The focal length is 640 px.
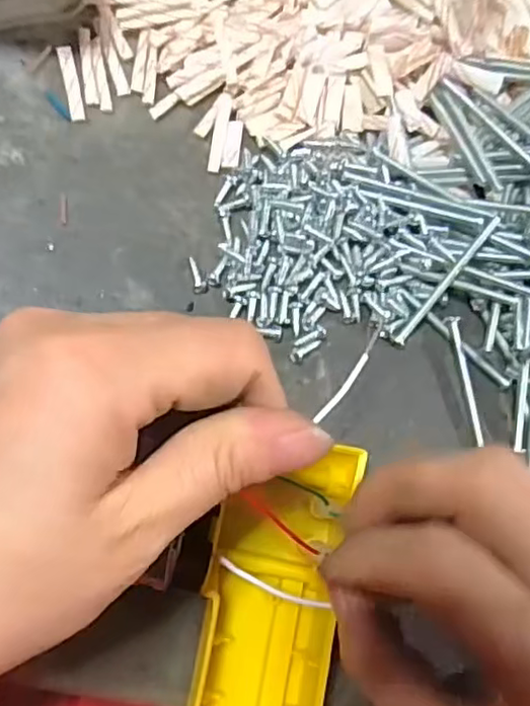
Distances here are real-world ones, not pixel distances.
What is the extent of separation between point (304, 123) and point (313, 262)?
0.058 metres

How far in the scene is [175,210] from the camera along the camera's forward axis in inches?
10.06

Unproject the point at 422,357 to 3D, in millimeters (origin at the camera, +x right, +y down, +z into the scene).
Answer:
(63, 2, 268)

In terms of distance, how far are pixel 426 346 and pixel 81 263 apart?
14.2 cm

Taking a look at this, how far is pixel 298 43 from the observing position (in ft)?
0.887

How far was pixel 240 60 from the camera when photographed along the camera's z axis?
26.1 centimetres

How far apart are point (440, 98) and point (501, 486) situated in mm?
179

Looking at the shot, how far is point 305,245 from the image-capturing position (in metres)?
0.259

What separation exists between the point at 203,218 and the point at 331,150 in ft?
0.195

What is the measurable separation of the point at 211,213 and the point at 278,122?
47 mm

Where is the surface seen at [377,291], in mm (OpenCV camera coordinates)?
(45, -24, 265)

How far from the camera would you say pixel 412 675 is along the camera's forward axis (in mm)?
180

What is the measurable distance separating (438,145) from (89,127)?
14.3 centimetres

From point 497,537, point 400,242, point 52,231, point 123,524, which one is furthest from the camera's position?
point 400,242

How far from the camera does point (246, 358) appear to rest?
14.9cm

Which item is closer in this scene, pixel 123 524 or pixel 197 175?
pixel 123 524

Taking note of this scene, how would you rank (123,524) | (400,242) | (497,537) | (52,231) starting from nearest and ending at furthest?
(123,524)
(497,537)
(52,231)
(400,242)

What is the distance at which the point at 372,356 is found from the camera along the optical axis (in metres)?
0.262

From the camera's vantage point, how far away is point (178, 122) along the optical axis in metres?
0.261

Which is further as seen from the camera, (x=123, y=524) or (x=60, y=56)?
(x=60, y=56)

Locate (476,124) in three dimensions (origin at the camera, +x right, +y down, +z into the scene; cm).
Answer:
(8.6, -9.3, 27.9)

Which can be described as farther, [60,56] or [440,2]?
[440,2]

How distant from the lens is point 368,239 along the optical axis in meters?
0.265
